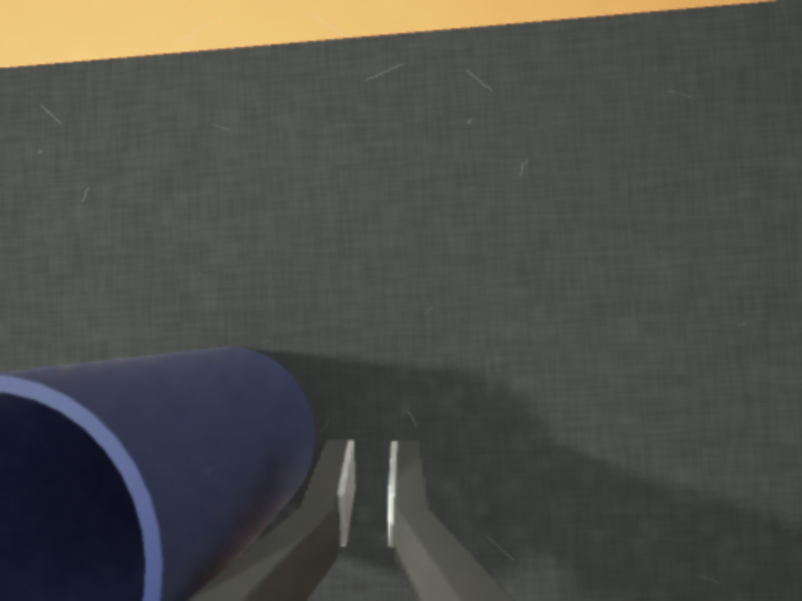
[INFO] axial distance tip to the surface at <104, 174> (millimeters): 82
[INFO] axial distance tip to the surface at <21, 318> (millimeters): 65
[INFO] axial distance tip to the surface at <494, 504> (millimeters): 29
